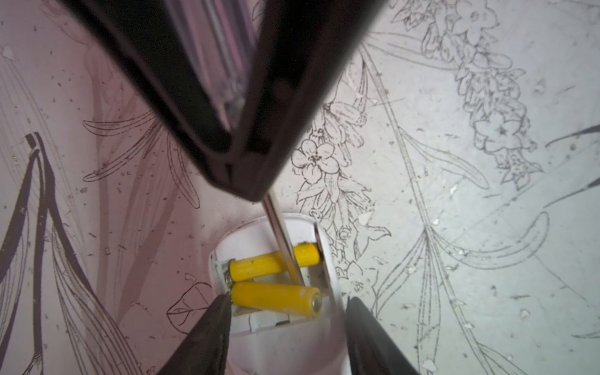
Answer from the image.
Q1. Camera distance of point 191,315 in inches? Leave out the unit.
A1. 4.9

Q2. Does point 68,166 fall at a range of less than 10in from the camera? Write 1 for yes and 0 for no.
A2. 1

Q3. please estimate depth for point 164,138
I need it in inches. Leave out the unit.
A3. 4.9

Q4. What is the depth value of point 543,317 in inches? Leave out the unit.
A4. 4.4

Q5. If I drew a straight line from point 515,346 to point 68,166, how long would it be in inches? Leave out the unit.
A5. 9.6

